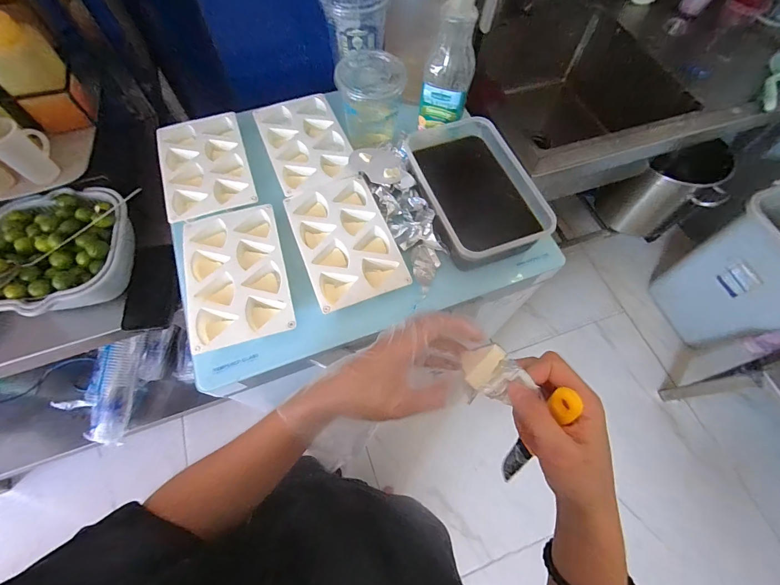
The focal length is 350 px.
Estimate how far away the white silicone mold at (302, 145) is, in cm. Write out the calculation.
Edge pixels: (288, 101), (321, 184)
True size ≈ 16.7 cm
Apparent size = √((321 - 288)² + (184 - 101)²) = 89 px
Distance = focal length × true size / apparent size = 350 × 16.7 / 89 = 65.7 cm
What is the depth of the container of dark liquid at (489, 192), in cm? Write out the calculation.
Edge pixels: (452, 122), (512, 255)
True size ≈ 24.5 cm
Apparent size = √((512 - 452)² + (255 - 122)²) = 146 px
Distance = focal length × true size / apparent size = 350 × 24.5 / 146 = 58.7 cm
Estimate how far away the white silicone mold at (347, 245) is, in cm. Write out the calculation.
Edge pixels: (326, 182), (368, 298)
True size ≈ 20.0 cm
Apparent size = √((368 - 326)² + (298 - 182)²) = 123 px
Distance = focal length × true size / apparent size = 350 × 20.0 / 123 = 56.9 cm
